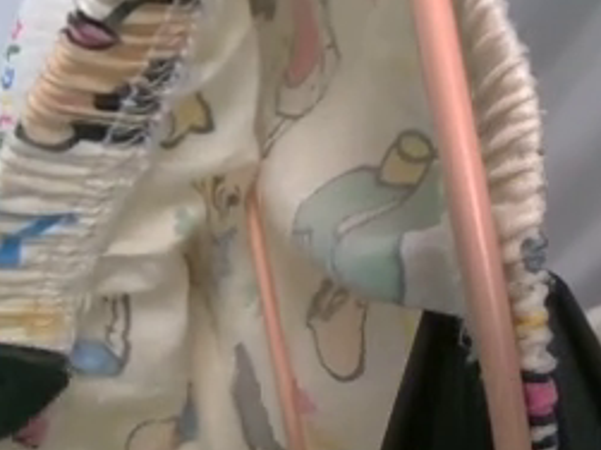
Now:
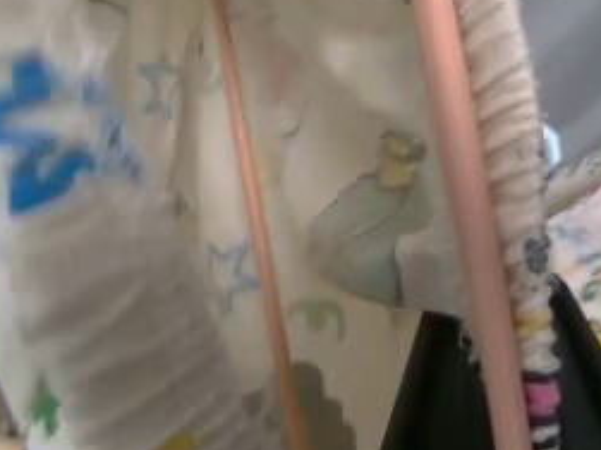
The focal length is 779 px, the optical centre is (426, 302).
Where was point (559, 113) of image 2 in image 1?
hidden
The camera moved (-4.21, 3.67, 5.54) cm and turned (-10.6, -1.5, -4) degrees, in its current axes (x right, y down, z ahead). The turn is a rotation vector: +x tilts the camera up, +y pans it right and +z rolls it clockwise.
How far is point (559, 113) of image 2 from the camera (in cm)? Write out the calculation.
In image 1: hidden, so can't triangulate
Estimated depth: about 139.7 cm
